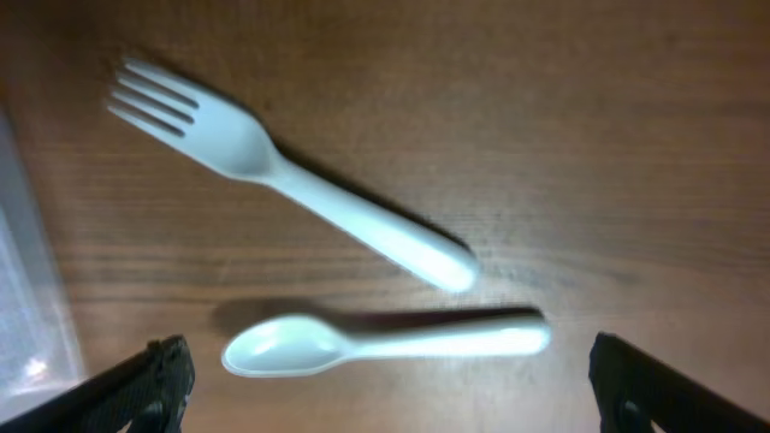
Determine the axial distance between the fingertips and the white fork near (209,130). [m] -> The white fork near (209,130) is 0.07 metres ahead.
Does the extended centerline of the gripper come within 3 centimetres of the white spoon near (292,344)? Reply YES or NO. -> NO
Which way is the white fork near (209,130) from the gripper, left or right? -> Left for the white fork near (209,130).
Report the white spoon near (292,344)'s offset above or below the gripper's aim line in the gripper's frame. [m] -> Move 0.06 metres down.
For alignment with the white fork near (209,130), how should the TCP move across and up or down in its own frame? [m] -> It's 0.06 metres left and 0.04 metres up in the gripper's frame.
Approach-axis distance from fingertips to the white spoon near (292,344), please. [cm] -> 7 centimetres ahead.
